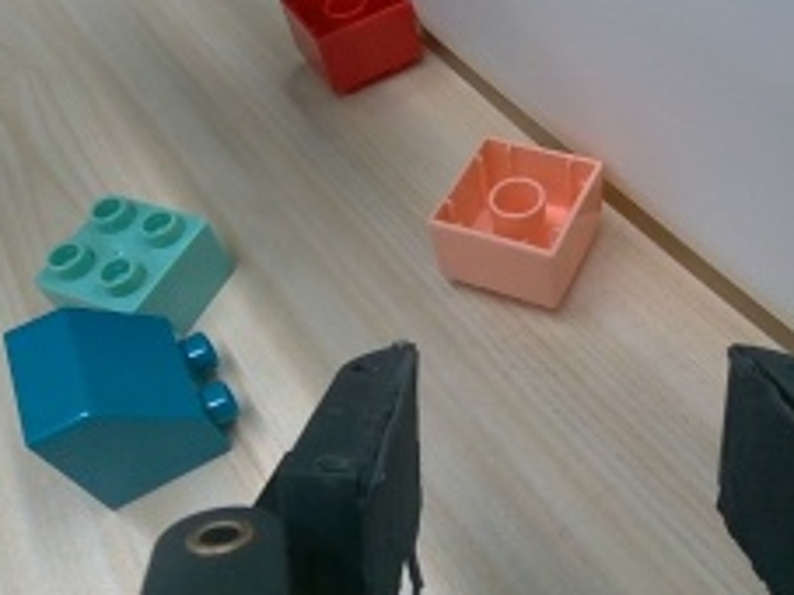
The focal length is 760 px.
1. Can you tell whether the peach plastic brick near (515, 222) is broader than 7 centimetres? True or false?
False.
